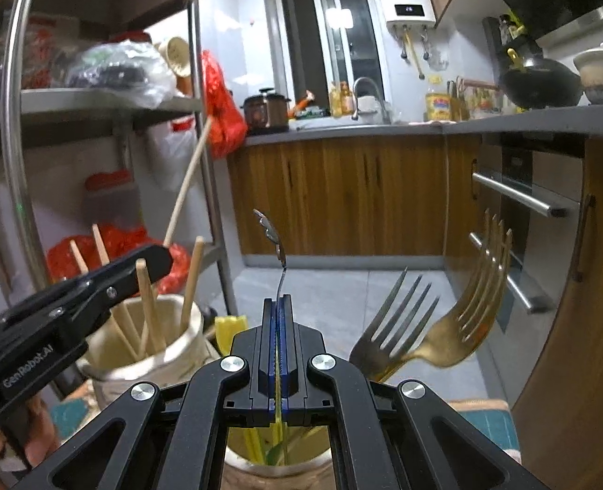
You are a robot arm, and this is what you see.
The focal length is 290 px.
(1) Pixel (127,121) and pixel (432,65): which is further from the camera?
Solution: pixel (432,65)
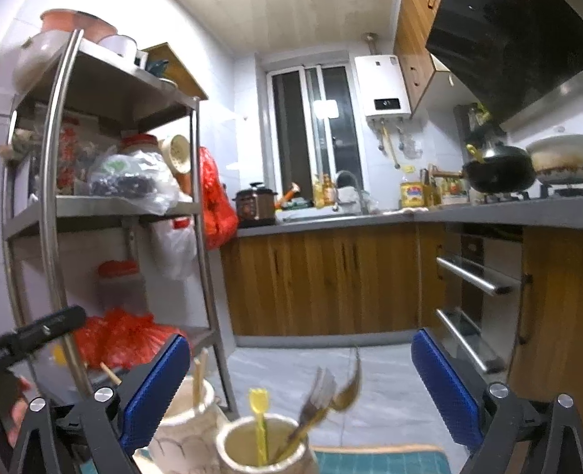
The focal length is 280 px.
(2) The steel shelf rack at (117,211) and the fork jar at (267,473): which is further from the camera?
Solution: steel shelf rack
